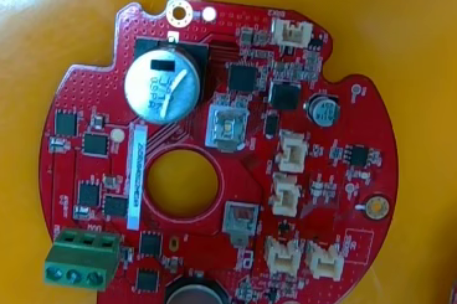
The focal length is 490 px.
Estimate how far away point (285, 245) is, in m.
0.127
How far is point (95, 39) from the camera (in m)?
0.121
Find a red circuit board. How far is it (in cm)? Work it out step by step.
Location: (338, 173)
Edges: (42, 147), (396, 187)
Apparent size = √((396 - 42)² + (187 - 147)²) = 356 px
Physical size ≈ 9.0 cm
Distance from the camera = focal length × physical size / apparent size = 490 × 9.0 / 356 = 12.4 cm
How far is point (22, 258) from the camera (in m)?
0.133
